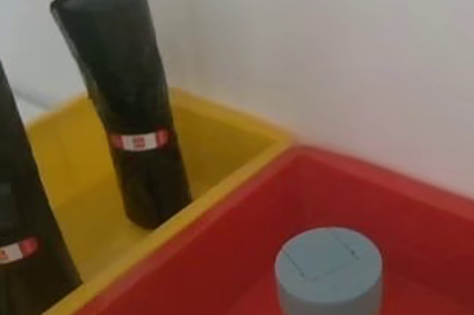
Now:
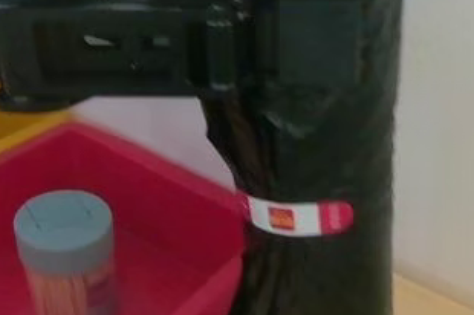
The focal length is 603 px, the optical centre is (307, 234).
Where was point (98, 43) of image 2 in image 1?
moved
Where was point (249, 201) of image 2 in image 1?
moved
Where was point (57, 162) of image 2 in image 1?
[288, 192]
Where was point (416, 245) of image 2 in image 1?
out of view
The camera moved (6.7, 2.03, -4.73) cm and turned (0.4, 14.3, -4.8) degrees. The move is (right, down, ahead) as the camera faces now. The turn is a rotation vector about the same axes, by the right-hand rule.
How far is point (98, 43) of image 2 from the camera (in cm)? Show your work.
In image 1: it moved, so can't triangulate
Estimated depth ~ 11.9 cm
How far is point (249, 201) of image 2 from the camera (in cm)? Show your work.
In image 1: it moved, so can't triangulate
Estimated depth ~ 16.1 cm
